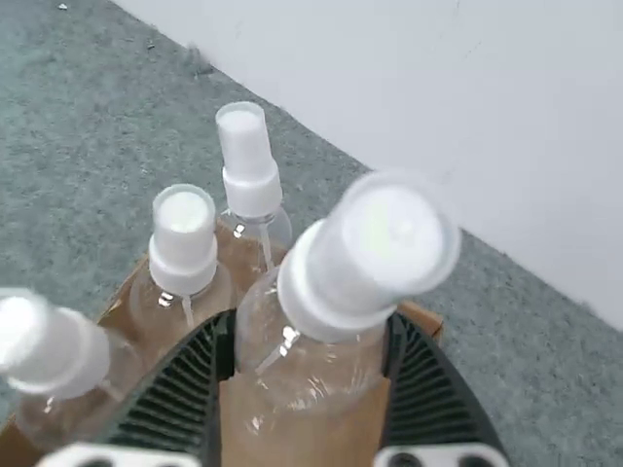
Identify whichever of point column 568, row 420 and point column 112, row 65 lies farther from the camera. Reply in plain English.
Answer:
Of the pair point column 568, row 420 and point column 112, row 65, the one farther out is point column 112, row 65.
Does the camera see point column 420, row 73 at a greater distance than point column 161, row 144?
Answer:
No.
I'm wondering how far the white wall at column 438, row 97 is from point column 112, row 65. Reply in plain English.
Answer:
A string stretched from point column 112, row 65 to the white wall at column 438, row 97 would measure 28.4 centimeters.
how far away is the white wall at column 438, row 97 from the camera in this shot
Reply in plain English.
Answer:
The range from the camera to the white wall at column 438, row 97 is 30.6 centimeters.
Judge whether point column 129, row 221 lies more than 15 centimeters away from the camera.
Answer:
Yes.
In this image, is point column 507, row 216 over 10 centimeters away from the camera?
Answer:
Yes.
